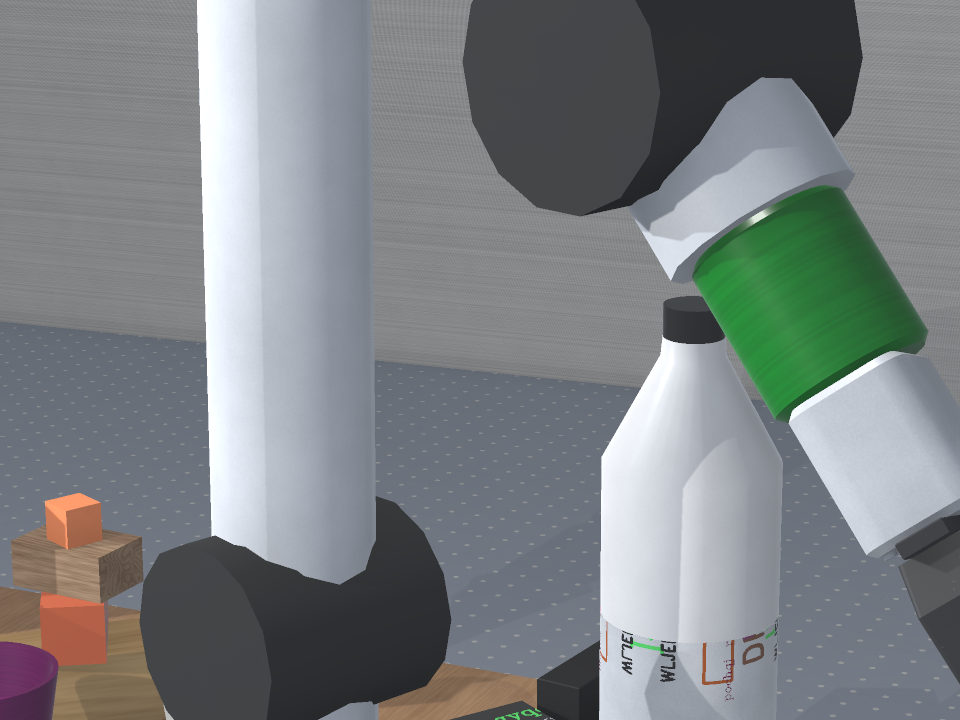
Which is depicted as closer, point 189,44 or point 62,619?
point 62,619

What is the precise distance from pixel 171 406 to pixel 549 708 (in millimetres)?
3101

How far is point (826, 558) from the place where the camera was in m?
3.821

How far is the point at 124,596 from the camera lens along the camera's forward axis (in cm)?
368.6

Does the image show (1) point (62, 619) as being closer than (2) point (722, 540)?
No

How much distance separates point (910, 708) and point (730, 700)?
208.0cm

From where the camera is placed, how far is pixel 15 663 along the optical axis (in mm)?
1472

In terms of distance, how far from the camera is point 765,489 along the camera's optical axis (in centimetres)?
126.0

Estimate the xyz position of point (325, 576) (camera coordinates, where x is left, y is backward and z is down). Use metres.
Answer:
(0.067, -1.152, 0.094)

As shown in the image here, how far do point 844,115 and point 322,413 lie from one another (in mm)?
297

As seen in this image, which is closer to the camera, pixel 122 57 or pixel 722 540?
pixel 722 540

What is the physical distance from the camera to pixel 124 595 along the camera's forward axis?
3.690 m

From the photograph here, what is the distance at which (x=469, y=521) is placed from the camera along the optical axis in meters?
3.984

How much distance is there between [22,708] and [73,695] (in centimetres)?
13.6

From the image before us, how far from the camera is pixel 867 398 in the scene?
2.848 ft

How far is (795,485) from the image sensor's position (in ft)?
13.586

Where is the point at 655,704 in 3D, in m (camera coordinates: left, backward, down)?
(-0.085, -1.278, 0.166)
